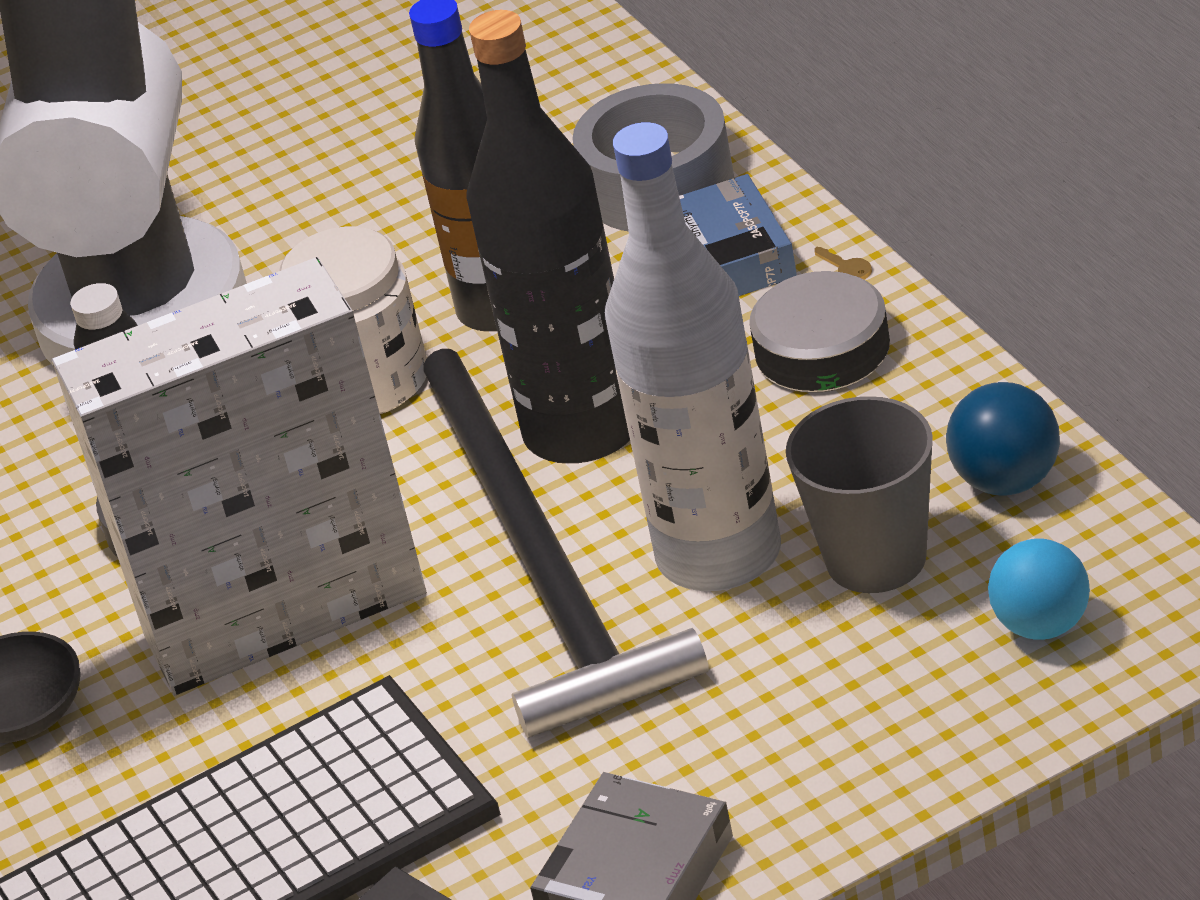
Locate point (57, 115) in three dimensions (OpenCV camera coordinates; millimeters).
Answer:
(-336, -207, 2231)

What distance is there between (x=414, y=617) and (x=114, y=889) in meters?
0.26

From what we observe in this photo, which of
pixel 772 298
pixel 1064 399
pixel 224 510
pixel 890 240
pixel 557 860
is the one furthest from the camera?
pixel 890 240

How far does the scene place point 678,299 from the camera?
1.99m

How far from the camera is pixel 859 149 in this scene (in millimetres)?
3832

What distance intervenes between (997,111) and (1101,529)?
70.66 inches

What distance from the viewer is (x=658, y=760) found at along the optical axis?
201.6 cm

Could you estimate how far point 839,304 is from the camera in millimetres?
2241

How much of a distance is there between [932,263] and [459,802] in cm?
176.4

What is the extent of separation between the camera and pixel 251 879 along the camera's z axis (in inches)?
77.69

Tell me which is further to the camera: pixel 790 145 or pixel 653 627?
pixel 790 145

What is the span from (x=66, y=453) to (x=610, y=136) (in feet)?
1.40

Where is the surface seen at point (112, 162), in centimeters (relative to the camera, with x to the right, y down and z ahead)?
(-30.4, -17.9, 224.9)

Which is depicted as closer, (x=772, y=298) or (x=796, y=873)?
(x=796, y=873)

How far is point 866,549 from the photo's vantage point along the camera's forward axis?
2061 millimetres

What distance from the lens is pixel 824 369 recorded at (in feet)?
7.28

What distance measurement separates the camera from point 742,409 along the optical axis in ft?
6.71
